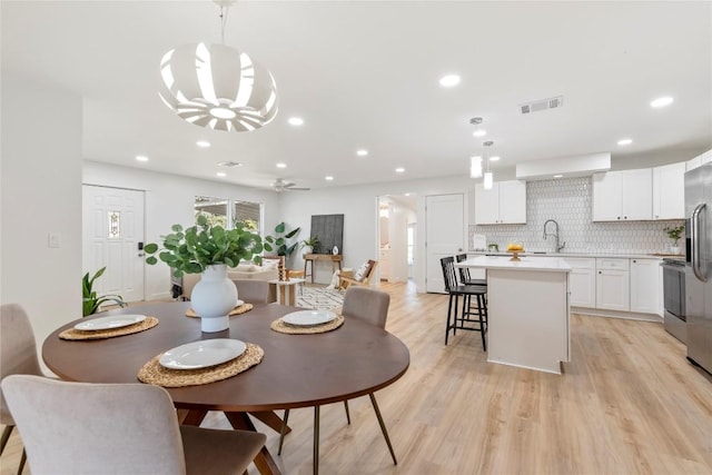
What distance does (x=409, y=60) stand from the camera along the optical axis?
228 cm

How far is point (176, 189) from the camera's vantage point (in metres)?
6.50

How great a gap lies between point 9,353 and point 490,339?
330 centimetres

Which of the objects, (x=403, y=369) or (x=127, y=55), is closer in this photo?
(x=403, y=369)

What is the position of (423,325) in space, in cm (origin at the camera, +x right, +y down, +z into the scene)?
(91, 119, 430)

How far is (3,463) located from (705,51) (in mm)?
4957

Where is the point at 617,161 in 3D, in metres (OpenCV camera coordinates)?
(4.19, -1.21, 5.08)

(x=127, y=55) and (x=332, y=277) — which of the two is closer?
(x=127, y=55)

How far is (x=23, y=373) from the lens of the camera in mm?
1499

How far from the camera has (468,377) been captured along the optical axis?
2.71m

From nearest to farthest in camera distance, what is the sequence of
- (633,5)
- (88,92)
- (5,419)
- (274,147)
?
(5,419) → (633,5) → (88,92) → (274,147)

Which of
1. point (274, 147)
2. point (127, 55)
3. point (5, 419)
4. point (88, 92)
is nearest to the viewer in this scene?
point (5, 419)

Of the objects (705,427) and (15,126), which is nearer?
(705,427)

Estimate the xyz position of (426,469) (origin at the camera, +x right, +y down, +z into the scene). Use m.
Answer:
(0.37, 1.21, 1.65)

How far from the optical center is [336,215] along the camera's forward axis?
8062mm

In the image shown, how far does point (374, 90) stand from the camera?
108 inches

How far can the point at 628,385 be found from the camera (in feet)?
8.34

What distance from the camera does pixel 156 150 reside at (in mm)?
4676

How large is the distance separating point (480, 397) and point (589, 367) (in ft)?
4.30

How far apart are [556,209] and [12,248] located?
6.87m

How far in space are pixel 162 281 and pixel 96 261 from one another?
118 centimetres

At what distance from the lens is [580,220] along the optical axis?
209 inches

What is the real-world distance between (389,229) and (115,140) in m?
6.13
